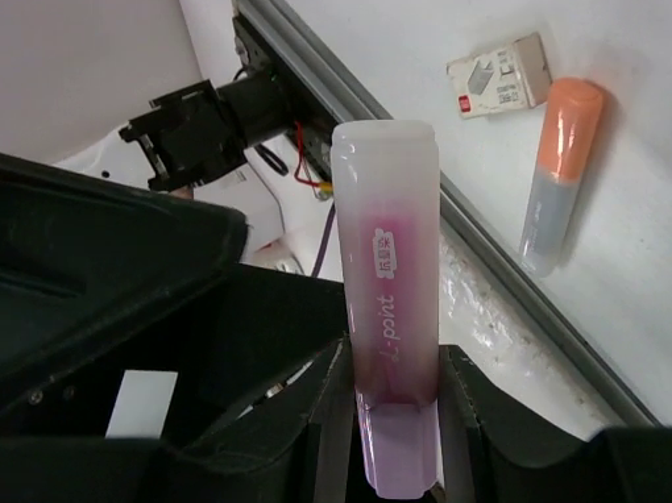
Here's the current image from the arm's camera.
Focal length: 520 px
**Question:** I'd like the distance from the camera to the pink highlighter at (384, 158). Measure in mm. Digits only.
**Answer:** 105

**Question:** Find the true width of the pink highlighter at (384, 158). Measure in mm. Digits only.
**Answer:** 22

